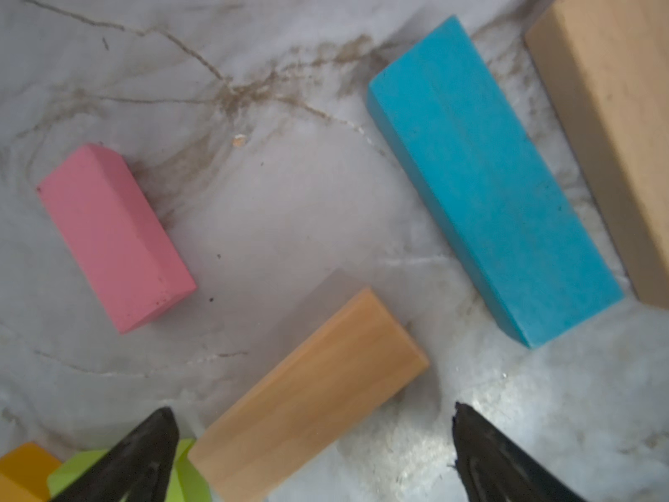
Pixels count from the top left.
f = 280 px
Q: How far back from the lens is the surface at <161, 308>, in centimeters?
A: 10 cm.
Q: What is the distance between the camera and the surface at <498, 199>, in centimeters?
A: 9 cm.
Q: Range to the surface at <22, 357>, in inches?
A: 5 in.
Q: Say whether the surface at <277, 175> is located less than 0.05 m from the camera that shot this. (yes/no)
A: No.
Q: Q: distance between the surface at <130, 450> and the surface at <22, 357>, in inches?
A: 4 in.
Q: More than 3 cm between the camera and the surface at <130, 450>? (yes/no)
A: Yes.
